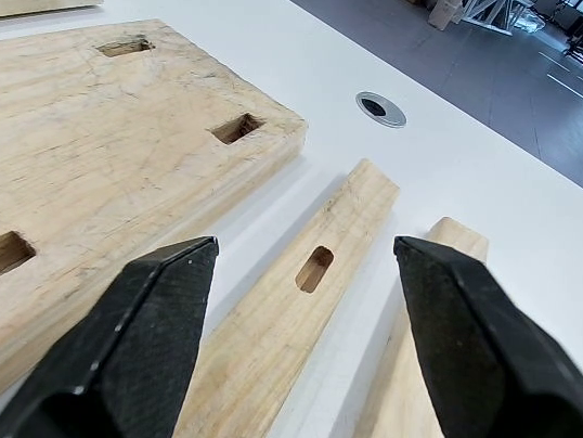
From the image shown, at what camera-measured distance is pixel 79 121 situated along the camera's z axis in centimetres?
15.6

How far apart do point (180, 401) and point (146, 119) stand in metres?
0.140

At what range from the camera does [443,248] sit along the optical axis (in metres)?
0.082

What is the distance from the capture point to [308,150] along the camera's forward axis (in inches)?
9.76

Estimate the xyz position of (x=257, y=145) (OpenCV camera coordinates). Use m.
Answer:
(-0.019, -0.042, 0.189)

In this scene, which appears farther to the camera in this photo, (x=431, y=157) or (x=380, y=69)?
(x=380, y=69)

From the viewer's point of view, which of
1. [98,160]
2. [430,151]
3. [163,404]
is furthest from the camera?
[430,151]

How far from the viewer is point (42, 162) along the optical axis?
5.38 inches

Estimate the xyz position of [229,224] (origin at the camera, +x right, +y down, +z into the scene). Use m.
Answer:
(-0.034, 0.003, 0.181)

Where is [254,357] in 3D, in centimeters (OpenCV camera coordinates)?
(-1.3, 4.9, 11.7)

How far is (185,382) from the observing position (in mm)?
80

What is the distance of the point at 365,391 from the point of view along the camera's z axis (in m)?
0.144

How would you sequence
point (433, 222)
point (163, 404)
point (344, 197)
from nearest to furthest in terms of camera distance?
point (163, 404) → point (344, 197) → point (433, 222)

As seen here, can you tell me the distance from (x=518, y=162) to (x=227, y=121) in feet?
1.126

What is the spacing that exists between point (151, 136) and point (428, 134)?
27.1cm

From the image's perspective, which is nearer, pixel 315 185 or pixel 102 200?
pixel 102 200

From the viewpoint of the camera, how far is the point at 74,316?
0.117 meters

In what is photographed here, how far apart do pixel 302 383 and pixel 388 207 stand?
0.114 metres

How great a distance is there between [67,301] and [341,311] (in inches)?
4.55

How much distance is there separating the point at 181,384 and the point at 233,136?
0.525ft

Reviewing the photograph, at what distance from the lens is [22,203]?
0.402 feet

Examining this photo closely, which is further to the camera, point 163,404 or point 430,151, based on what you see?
point 430,151

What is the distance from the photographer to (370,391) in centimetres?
14.0
